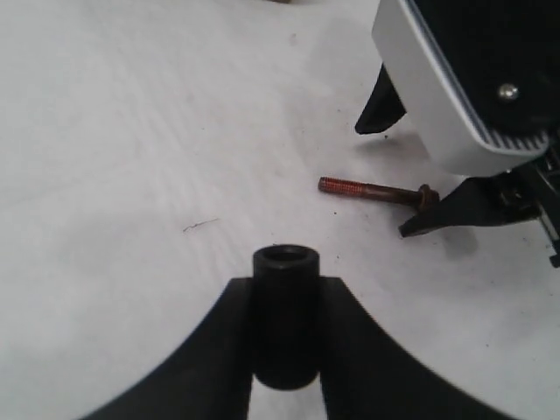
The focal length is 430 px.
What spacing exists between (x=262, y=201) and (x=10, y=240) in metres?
0.130

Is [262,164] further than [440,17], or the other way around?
[262,164]

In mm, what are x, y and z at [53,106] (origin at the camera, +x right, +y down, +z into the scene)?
(-137, -51, 263)

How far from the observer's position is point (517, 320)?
0.248m

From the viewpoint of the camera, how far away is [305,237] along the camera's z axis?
0.819 ft

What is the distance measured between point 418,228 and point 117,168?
0.173 meters

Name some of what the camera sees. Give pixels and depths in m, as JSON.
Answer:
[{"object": "black sleeve", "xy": [285, 329], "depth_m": 0.105}, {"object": "bolt", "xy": [377, 190], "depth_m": 0.265}]

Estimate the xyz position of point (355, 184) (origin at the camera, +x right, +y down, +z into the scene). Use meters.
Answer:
(0.046, -0.004, 0.266)

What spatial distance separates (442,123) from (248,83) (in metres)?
0.196

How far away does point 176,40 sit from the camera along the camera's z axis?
0.317 meters

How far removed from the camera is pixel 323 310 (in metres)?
0.101

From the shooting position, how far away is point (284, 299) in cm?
10.4

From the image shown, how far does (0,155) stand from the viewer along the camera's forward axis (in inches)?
9.38

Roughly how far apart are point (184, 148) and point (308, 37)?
0.508ft

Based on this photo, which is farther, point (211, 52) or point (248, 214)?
point (211, 52)

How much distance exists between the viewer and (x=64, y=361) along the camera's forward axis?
0.190 m

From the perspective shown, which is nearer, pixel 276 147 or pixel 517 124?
pixel 517 124

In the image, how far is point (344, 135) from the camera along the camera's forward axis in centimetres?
30.0
